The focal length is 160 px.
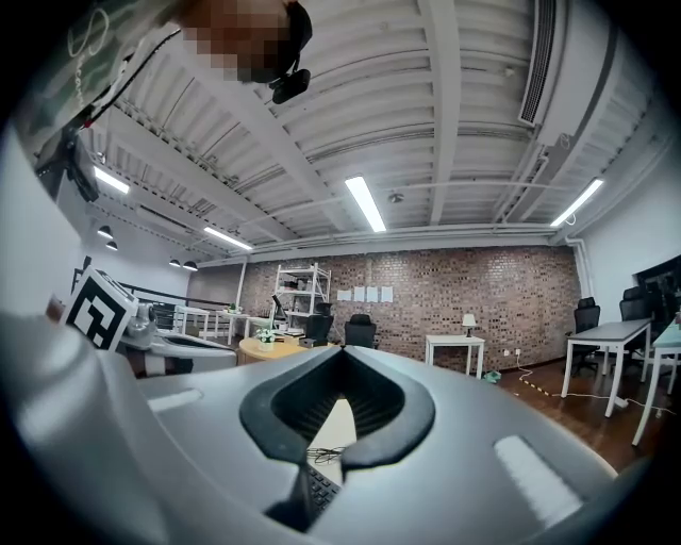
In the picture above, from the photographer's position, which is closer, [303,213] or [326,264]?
[303,213]

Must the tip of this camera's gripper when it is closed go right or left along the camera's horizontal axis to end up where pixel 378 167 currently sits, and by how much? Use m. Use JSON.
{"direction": "right", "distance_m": 0.461}

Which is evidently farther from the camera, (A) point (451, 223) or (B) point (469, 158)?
(A) point (451, 223)

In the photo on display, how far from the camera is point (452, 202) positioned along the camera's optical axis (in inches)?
91.76

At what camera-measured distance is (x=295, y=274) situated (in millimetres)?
3360

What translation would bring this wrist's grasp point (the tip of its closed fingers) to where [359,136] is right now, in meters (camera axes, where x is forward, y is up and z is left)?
(1.384, 1.526, -0.172)

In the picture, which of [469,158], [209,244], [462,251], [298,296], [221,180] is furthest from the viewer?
[209,244]

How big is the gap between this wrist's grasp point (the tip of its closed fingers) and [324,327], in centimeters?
223.1

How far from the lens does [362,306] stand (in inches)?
122.70

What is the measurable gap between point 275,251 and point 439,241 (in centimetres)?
410.3

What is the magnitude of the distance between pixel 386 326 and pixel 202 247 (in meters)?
6.064

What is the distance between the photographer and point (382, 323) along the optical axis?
2887mm

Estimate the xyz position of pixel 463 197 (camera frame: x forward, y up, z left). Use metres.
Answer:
(2.155, 1.169, -1.961)

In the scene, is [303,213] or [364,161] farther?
[303,213]

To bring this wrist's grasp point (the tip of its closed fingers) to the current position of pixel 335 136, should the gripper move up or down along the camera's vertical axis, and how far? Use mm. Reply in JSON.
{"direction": "up", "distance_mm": 1547}

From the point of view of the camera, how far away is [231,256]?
482.2cm

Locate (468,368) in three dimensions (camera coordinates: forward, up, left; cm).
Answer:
(201.6, -168.8, -208.4)

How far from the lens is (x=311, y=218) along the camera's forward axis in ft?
10.754

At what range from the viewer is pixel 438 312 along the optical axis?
256.8 centimetres

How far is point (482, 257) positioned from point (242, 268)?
6.197 metres

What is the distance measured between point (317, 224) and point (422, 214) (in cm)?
221.4

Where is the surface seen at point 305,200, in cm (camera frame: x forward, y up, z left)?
(272.2, 122.4, 69.5)

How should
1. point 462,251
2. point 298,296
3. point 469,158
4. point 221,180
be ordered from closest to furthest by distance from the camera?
point 469,158, point 221,180, point 462,251, point 298,296

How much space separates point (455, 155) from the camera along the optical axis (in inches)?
59.24

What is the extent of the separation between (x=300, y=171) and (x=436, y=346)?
11.169 ft

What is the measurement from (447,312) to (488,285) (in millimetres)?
943

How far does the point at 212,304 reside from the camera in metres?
4.044
